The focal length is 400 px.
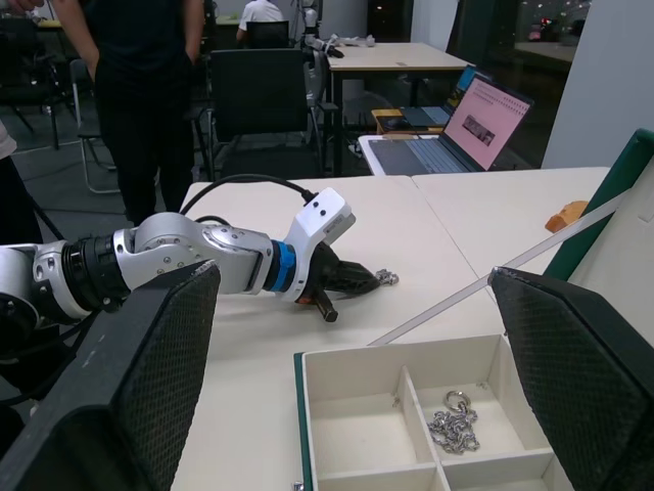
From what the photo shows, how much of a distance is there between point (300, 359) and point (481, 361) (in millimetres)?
148

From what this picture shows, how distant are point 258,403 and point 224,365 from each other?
0.052 meters

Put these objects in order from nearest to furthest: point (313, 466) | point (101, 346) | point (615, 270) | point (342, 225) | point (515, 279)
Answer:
point (101, 346) < point (515, 279) < point (313, 466) < point (615, 270) < point (342, 225)

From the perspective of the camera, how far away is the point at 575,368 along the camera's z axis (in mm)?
71

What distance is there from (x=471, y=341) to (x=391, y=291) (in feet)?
0.484

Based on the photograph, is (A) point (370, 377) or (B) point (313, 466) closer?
(B) point (313, 466)

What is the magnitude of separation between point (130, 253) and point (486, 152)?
111.8 centimetres

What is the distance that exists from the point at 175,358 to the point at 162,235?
0.256 meters

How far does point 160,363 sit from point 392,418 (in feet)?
0.906

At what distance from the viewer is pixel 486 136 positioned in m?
1.202

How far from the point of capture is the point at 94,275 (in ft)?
0.982

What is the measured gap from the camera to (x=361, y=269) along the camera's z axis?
0.424 metres

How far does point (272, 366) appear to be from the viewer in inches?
14.11

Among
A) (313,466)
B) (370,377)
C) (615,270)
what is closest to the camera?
(313,466)

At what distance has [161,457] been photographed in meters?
0.067

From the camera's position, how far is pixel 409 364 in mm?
311

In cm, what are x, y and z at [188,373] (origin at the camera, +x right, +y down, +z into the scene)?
(-2.7, 2.5, 7.9)

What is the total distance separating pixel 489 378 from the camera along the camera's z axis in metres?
0.330

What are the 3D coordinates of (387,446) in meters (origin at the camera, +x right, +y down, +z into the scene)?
(0.045, 0.145, 0.289)

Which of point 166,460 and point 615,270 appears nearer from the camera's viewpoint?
point 166,460

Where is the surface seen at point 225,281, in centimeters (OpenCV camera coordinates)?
(-8.6, 3.1, 34.1)

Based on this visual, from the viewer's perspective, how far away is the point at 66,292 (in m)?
0.296

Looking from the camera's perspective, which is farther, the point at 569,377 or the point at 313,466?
the point at 313,466
